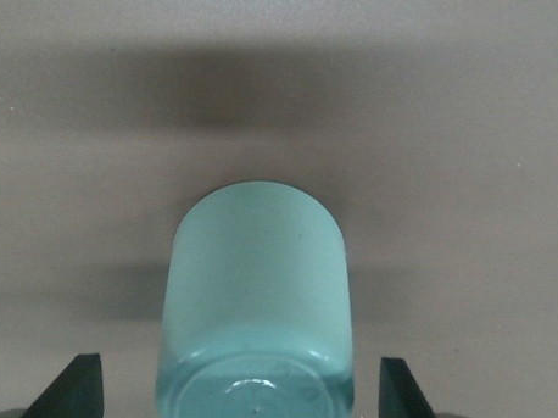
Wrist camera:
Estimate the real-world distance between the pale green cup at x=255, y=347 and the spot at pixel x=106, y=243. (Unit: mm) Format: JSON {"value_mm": 104}
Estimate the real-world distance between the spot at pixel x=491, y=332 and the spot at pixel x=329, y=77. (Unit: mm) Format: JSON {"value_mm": 142}
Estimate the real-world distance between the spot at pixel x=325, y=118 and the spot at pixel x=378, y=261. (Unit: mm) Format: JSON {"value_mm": 67}
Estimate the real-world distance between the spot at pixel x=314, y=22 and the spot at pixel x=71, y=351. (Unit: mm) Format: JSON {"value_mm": 180}
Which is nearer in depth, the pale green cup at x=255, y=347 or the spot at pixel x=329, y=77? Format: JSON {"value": "pale green cup at x=255, y=347"}
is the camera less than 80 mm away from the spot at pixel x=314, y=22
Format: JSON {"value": false}
